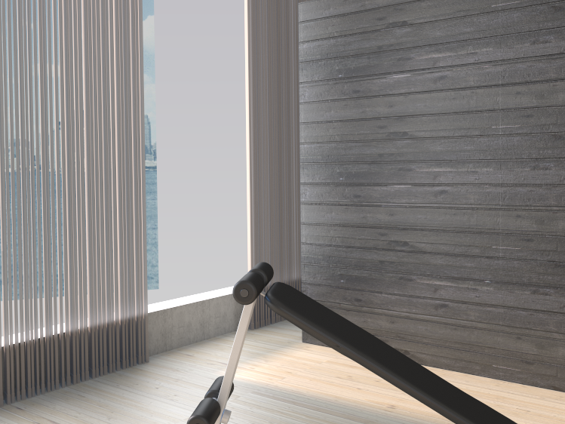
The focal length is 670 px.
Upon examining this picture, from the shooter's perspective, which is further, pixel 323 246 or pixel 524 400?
pixel 323 246

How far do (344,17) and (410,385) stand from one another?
2.47 m

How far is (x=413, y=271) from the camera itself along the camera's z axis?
379cm

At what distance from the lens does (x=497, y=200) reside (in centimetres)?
348

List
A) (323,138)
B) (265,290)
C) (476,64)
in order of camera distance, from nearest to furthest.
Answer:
(476,64) → (323,138) → (265,290)

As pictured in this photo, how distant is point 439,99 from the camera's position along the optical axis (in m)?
3.63

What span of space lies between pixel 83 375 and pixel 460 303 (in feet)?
6.68

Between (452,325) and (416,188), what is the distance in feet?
2.52

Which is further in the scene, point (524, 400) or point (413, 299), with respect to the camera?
point (413, 299)

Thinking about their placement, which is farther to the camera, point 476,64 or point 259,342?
point 259,342

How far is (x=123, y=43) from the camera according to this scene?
3.68 meters

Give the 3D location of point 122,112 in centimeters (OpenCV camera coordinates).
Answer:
(-89, -55, 366)

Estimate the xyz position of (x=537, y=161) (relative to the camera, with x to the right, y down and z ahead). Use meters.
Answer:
(1.26, -0.25, 3.35)

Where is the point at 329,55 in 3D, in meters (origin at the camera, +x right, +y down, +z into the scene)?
(0.28, -0.95, 4.04)

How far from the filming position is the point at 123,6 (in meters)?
3.65

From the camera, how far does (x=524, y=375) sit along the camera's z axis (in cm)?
346

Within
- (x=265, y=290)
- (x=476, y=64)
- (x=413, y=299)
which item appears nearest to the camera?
(x=476, y=64)

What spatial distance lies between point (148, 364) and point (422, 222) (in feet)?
5.72

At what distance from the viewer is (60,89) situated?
3350 mm

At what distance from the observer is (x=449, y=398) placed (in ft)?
7.43

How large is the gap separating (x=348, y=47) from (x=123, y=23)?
4.31 feet

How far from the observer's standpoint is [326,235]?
163 inches

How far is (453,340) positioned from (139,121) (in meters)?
2.11
